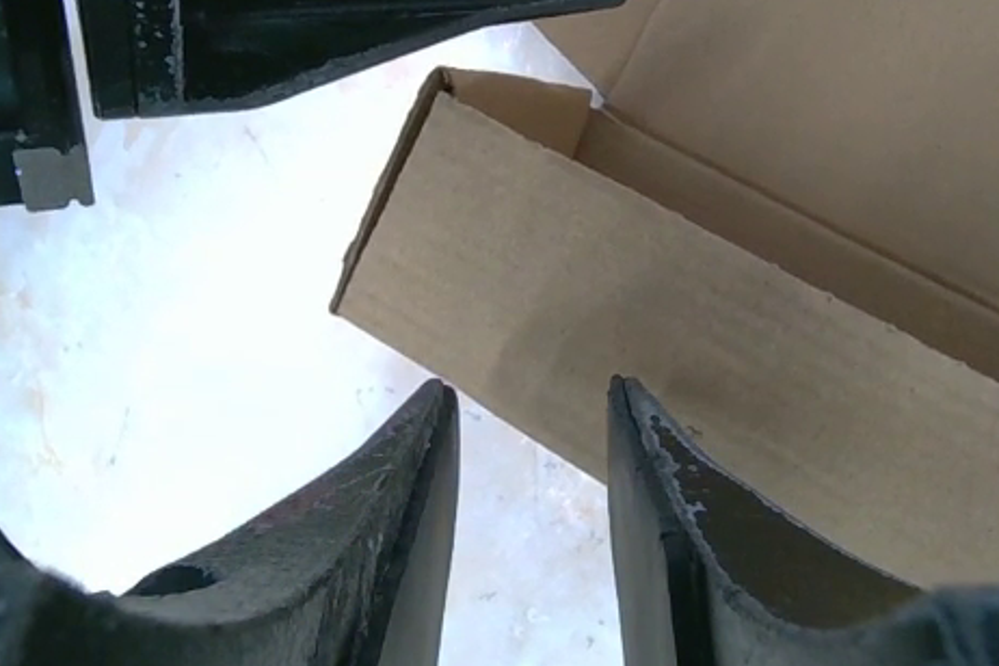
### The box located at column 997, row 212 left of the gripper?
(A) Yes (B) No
B

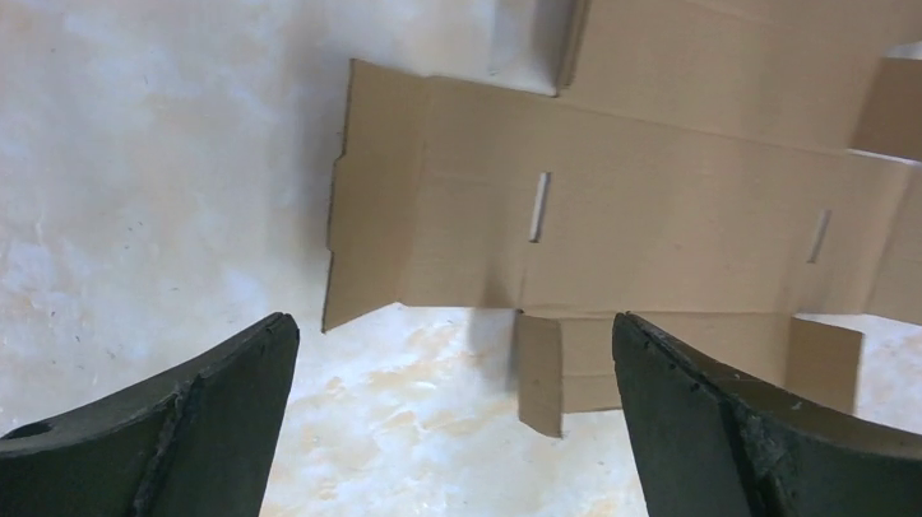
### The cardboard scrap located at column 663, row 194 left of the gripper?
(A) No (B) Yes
A

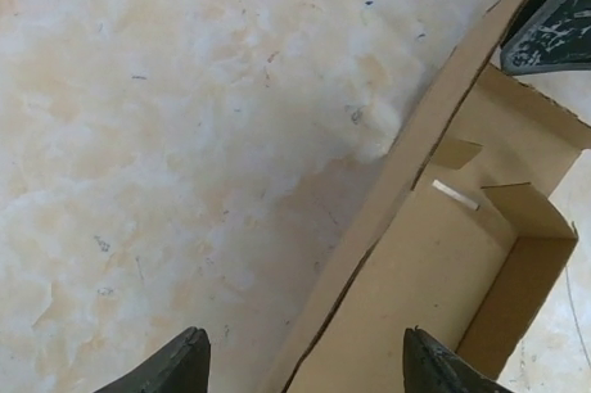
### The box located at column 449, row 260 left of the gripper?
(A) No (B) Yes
A

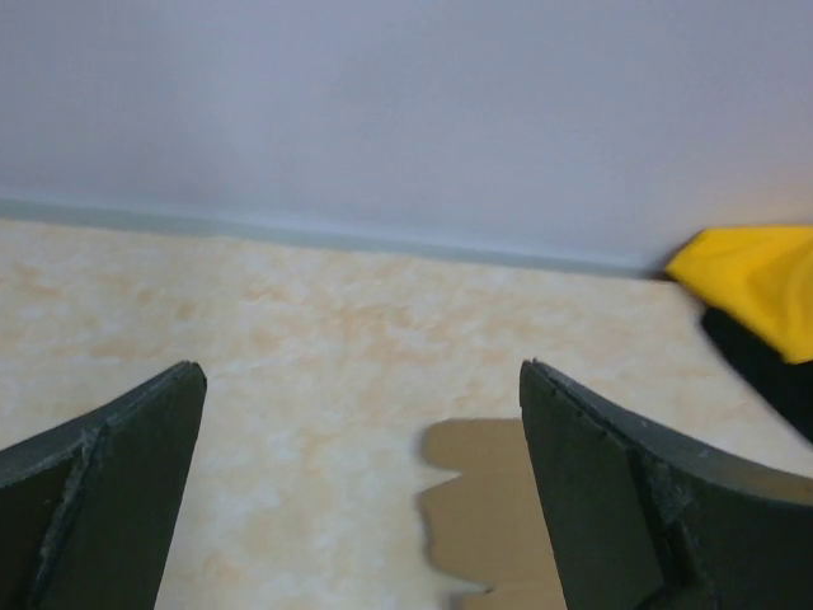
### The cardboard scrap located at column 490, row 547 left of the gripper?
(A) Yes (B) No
B

